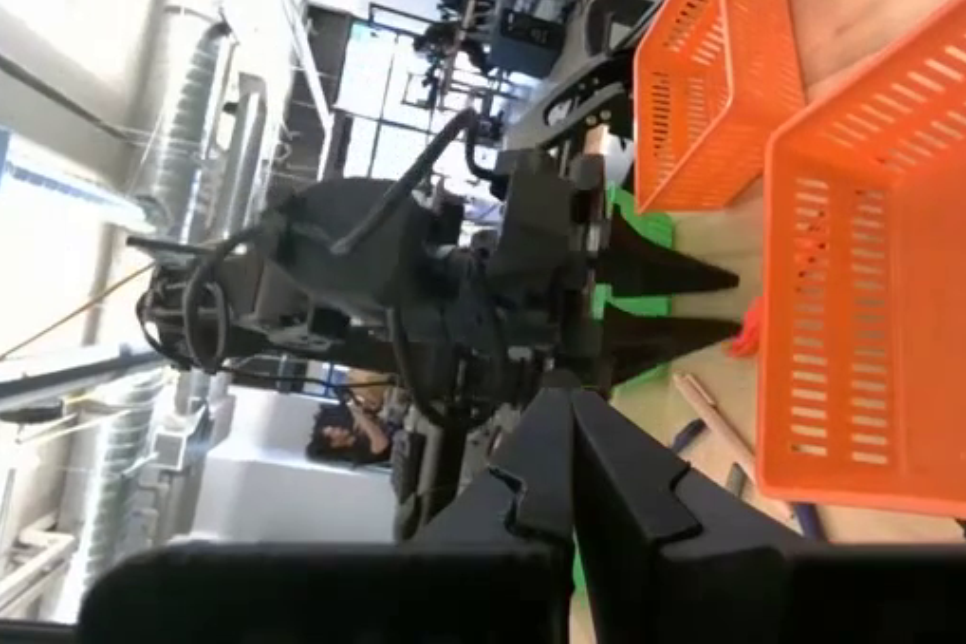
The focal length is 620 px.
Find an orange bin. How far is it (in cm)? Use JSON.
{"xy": [944, 358], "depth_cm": 22.6}
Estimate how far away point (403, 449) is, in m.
1.33
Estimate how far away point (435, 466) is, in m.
1.15
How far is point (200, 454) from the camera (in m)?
4.02
